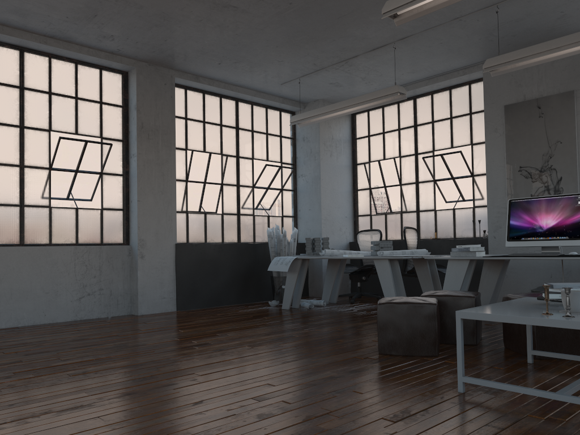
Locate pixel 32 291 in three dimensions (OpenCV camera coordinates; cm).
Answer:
(-291, 68, 567)

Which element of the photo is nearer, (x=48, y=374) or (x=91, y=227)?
(x=48, y=374)

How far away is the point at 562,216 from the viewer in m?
4.55

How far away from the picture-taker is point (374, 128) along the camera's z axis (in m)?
8.51

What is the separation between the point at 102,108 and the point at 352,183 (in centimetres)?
428

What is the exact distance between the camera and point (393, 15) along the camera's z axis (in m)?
3.92

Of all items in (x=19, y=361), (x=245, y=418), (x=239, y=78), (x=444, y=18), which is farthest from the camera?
(x=239, y=78)

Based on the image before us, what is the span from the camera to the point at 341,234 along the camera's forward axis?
8534mm

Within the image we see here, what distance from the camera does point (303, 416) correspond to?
7.92ft

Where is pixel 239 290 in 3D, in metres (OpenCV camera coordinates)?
(-0.74, 0.87, 7.42)

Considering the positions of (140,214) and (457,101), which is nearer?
(140,214)

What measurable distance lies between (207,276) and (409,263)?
2.82 m

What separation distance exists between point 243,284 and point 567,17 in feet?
17.2

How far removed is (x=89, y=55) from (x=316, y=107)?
366cm

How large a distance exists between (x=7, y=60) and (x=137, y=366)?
415 centimetres

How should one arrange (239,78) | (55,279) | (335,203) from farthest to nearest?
1. (335,203)
2. (239,78)
3. (55,279)

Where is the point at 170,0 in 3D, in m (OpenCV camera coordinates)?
(-1.17, -2.27, 4.92)

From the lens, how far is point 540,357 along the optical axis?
349cm

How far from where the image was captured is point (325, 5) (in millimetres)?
5083

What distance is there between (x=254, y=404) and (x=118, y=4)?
4.23 m

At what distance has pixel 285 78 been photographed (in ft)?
23.8

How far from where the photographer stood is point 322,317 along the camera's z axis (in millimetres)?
5829

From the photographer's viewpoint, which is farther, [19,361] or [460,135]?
[460,135]
